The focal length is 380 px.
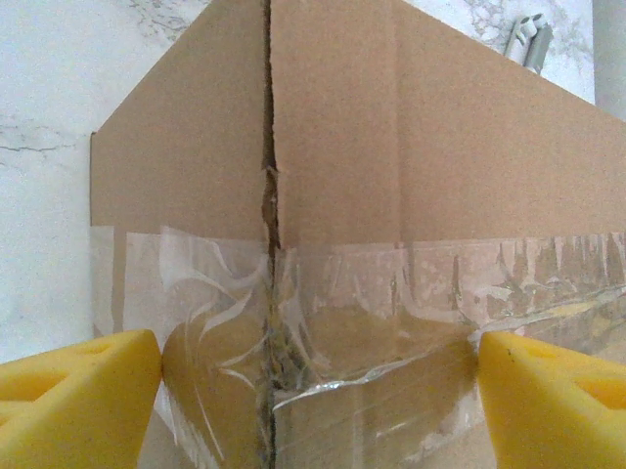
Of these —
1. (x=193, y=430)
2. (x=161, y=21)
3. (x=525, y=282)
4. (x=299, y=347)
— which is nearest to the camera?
(x=299, y=347)

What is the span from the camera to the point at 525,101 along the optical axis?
10.6 cm

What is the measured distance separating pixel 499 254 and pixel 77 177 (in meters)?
0.182

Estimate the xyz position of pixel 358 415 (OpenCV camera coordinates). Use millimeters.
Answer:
(8, 33, 69)

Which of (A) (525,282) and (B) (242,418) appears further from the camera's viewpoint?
(A) (525,282)

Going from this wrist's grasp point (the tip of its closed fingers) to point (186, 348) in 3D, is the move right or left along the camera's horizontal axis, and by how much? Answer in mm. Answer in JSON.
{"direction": "left", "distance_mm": 29}

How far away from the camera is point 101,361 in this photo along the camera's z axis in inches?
2.91

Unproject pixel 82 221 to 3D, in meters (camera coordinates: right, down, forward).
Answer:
(-0.110, -0.006, 0.182)

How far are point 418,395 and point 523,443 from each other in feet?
0.069

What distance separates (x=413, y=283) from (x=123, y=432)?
0.068 m

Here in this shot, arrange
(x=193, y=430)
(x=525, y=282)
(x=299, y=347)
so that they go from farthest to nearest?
(x=525, y=282), (x=193, y=430), (x=299, y=347)

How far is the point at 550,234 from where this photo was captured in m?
0.115

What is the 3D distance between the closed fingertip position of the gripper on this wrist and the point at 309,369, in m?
0.034

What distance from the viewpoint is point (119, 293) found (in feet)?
0.456

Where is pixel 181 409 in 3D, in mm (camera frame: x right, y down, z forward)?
(-30, 40, 87)

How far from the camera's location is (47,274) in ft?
0.571

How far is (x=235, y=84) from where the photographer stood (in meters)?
0.067

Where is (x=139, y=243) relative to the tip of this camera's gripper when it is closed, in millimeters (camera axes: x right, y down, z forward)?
(-54, -26, 23)

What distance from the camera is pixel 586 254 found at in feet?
0.434

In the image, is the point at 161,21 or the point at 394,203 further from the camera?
the point at 161,21

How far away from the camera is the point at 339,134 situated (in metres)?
0.066

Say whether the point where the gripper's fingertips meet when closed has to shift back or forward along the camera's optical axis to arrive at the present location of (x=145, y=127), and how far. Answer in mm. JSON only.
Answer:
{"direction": "forward", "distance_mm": 18}

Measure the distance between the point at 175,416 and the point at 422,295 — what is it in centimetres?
6.4

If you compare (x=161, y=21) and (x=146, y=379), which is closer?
(x=146, y=379)

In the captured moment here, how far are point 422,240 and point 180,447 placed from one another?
7.3 centimetres

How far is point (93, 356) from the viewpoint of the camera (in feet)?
0.252

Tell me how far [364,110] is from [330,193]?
0.018m
